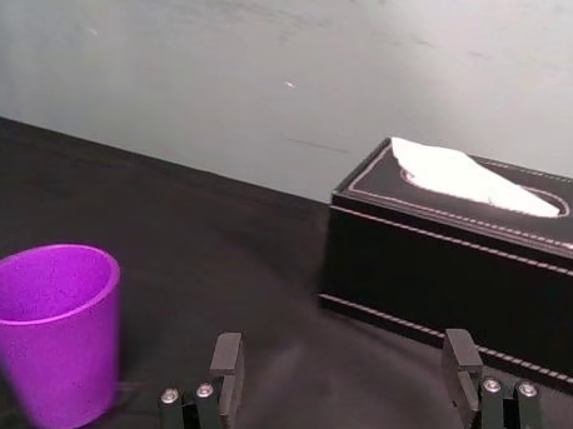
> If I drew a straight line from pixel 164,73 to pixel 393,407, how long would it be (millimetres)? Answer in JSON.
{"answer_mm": 721}
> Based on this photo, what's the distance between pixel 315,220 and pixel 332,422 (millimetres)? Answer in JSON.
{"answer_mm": 224}
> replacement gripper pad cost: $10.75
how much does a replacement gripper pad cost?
$10.75
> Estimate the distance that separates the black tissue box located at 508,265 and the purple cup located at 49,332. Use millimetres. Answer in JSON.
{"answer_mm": 243}
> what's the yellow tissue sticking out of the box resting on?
the tissue is white, not yellow, and it's lying on top of the box
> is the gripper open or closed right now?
it's open
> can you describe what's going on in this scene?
a gripper's two dark fingers are spread apart over a dark surface. there's a purple cup on the left and a black tissue box with light stitching on the right, with a white tissue poking out of the top. behind them is a plain pale grey wall.
